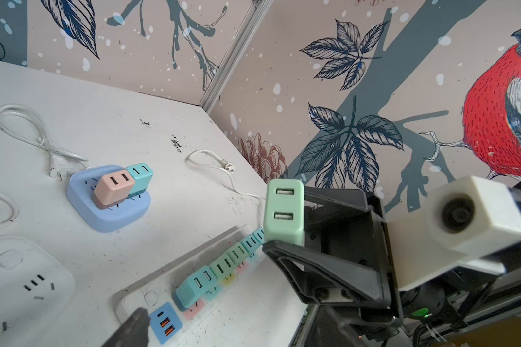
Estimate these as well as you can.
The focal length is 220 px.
Which way in the image would the mint-green plug need to slide to cover the long white power strip at (137, 299), left or right? Left.
Is this statement true or false: the mint-green plug is not to the right of the long white power strip at (137, 299)? False.
If a level laser beam moves downward across the image from its top, which of the long white power strip at (137, 299) or the blue square strip at (108, 220) does it cross first? The blue square strip.
